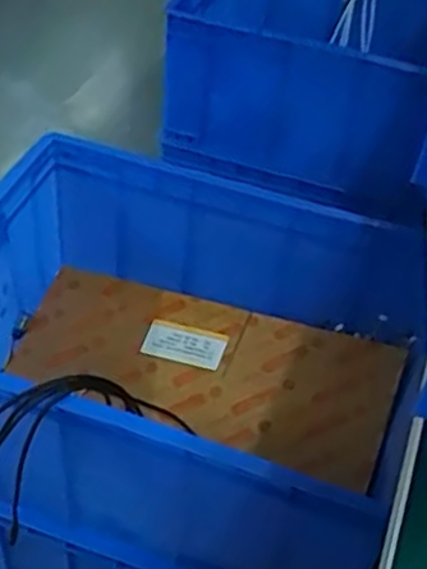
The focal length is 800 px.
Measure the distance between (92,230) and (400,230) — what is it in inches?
15.24

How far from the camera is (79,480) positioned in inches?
31.39

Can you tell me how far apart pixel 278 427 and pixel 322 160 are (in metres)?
0.580

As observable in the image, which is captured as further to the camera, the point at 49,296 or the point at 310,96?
the point at 310,96

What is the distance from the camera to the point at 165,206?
1.021 metres

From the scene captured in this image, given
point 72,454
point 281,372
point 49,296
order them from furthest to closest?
point 49,296
point 281,372
point 72,454

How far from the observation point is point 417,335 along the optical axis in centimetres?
99.9

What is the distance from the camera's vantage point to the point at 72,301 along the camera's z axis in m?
1.034

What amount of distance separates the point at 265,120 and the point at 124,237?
1.379ft

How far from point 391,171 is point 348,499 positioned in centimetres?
72.5

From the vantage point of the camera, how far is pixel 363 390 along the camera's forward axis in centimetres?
91.7

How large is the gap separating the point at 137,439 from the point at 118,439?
0.024m

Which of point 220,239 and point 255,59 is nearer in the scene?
point 220,239

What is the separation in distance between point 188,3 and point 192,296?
1.835ft

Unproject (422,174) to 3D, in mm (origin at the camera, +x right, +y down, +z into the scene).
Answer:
(118, -61, 477)

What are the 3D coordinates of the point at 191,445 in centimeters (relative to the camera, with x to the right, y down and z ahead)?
(-1.9, 14.0, 69.0)

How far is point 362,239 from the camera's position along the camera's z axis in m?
0.956

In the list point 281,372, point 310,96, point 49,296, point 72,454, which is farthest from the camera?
point 310,96

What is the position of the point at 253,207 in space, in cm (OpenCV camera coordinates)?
(4.7, -8.9, 99.0)

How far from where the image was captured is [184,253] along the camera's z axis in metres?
1.045

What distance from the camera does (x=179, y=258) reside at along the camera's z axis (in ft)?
3.448

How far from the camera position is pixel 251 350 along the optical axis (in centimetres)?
96.7
